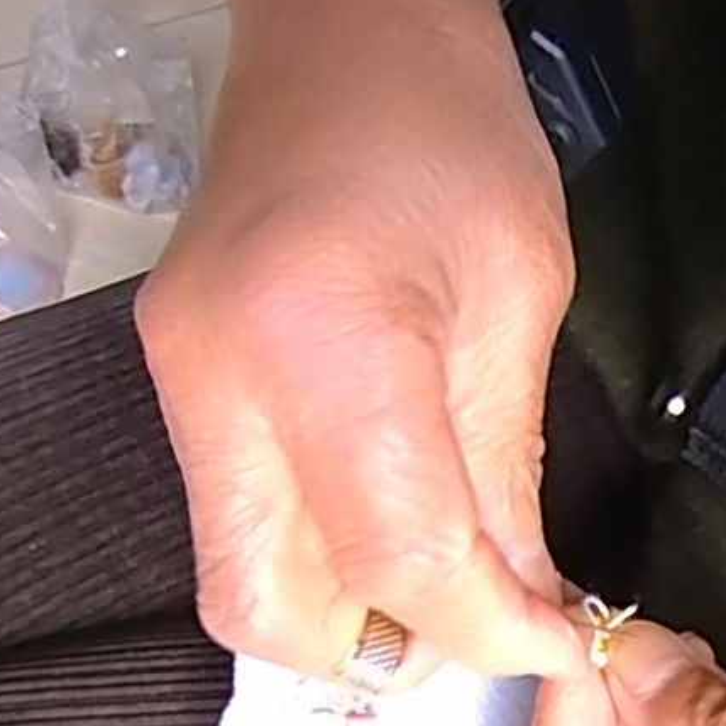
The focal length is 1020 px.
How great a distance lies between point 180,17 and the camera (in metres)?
0.961

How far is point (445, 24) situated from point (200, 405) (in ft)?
0.229

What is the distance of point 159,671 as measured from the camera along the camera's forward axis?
0.232m

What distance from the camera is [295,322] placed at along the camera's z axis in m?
0.135

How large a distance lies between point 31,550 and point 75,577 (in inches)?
0.51

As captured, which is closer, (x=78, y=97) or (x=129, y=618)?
(x=129, y=618)

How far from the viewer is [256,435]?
0.480ft

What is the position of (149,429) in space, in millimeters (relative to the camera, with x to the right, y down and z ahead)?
(-55, 17, 260)

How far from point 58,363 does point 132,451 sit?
0.103 feet

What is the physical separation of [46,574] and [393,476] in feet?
0.489

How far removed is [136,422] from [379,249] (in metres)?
0.140

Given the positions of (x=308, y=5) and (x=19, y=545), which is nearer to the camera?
(x=308, y=5)

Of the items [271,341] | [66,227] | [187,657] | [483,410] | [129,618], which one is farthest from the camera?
[66,227]

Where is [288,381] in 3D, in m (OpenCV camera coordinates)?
(-0.010, 0.003, 0.137)

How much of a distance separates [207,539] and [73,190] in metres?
0.718

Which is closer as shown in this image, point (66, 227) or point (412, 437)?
point (412, 437)

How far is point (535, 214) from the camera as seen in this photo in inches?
6.23

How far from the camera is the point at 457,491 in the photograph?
13.9cm

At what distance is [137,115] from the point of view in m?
0.804

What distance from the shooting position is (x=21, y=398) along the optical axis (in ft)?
0.852

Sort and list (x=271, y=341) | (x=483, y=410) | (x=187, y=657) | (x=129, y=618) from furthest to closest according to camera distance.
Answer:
(x=129, y=618) → (x=187, y=657) → (x=483, y=410) → (x=271, y=341)

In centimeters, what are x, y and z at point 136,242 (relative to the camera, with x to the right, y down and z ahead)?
(-18.1, -9.5, 81.9)

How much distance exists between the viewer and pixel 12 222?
74.9 centimetres
